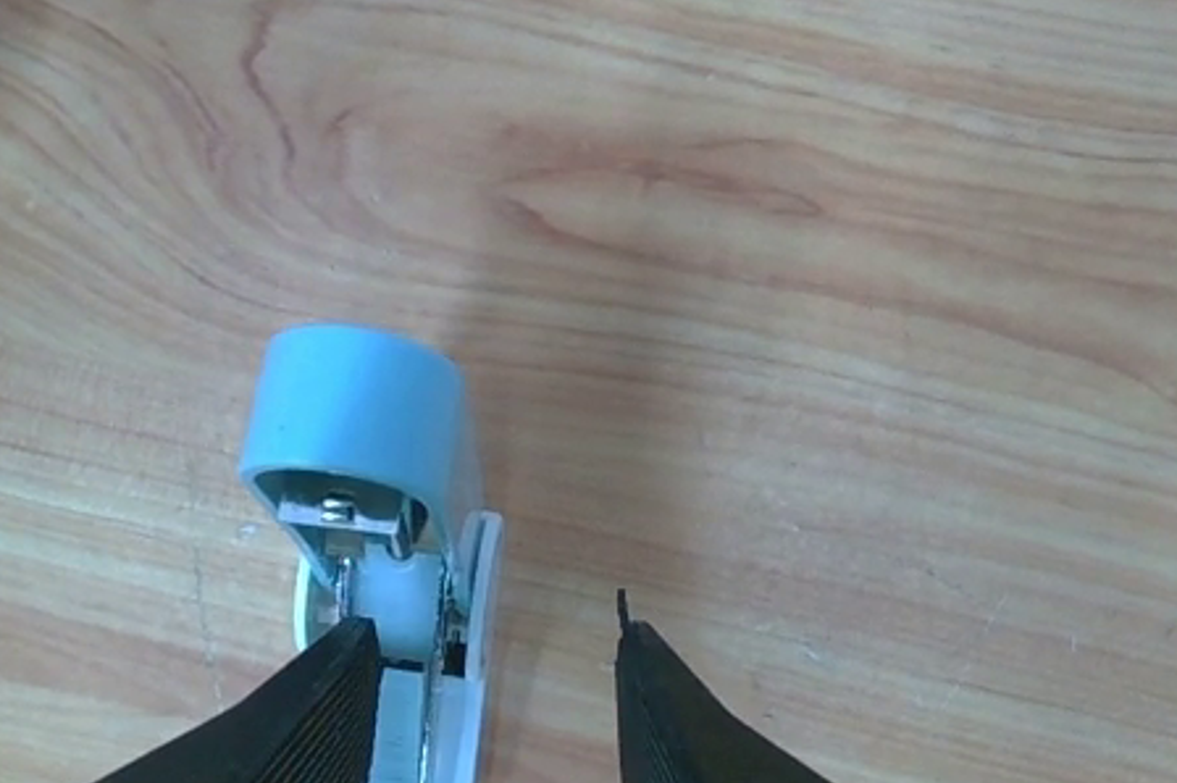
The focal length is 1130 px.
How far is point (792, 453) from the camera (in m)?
0.178
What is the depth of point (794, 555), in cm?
18.1
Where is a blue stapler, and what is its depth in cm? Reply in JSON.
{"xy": [355, 437], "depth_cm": 11.0}
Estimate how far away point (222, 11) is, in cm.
16.9
